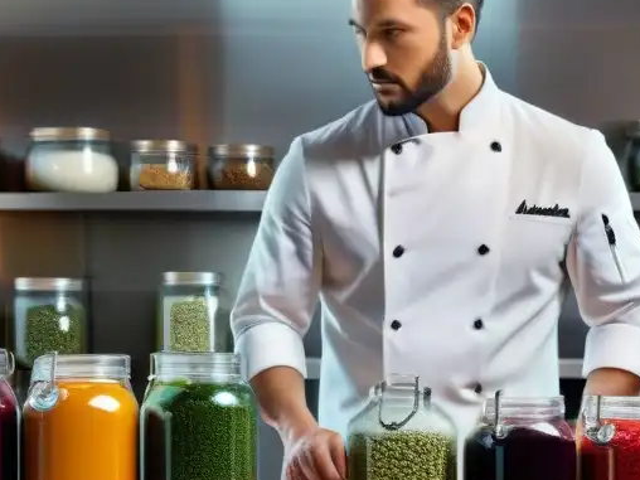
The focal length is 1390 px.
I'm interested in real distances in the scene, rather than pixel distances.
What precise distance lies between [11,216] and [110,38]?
0.45m

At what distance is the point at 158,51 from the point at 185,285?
54 centimetres

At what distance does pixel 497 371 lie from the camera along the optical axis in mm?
2239

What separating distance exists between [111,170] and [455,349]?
1018 mm

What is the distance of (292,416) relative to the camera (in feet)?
6.18

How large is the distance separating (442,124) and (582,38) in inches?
36.5

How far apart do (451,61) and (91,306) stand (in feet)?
4.21

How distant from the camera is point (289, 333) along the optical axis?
203cm

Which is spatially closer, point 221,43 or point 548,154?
point 548,154

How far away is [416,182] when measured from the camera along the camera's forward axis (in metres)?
2.22

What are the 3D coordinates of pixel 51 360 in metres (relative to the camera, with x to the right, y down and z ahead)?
(-0.24, 0.11, 1.28)

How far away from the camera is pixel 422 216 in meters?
2.23

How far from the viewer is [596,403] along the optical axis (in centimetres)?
130

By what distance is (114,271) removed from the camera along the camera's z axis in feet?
10.1

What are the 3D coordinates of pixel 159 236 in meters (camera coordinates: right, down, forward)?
(-0.35, -0.01, 3.09)

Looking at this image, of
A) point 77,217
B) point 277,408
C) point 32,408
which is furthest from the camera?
point 77,217

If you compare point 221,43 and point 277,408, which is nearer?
point 277,408

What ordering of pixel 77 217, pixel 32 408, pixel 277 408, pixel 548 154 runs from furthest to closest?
pixel 77 217 > pixel 548 154 > pixel 277 408 > pixel 32 408

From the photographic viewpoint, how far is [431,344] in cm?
222

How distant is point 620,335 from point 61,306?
4.39 feet

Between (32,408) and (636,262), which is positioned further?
(636,262)

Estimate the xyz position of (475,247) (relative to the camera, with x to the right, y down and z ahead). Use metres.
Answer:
(0.25, 0.01, 2.24)

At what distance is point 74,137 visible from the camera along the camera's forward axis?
2.91 metres
